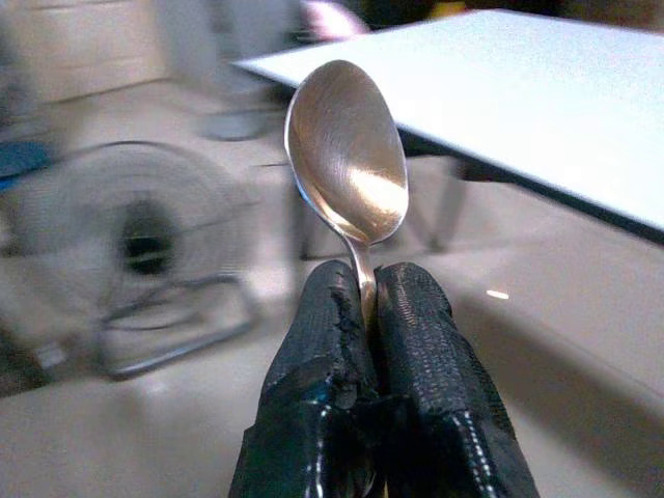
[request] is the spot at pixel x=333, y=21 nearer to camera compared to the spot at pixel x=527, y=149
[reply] no
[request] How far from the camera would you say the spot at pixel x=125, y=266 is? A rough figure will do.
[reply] 85 cm
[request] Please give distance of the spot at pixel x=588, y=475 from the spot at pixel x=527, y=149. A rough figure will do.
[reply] 71 cm
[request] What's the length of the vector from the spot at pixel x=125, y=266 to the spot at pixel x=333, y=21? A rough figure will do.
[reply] 71 cm
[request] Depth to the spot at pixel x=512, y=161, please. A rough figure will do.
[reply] 39 cm
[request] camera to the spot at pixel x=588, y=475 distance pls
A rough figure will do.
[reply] 79 cm
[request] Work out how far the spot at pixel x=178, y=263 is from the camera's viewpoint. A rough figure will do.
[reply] 88 cm
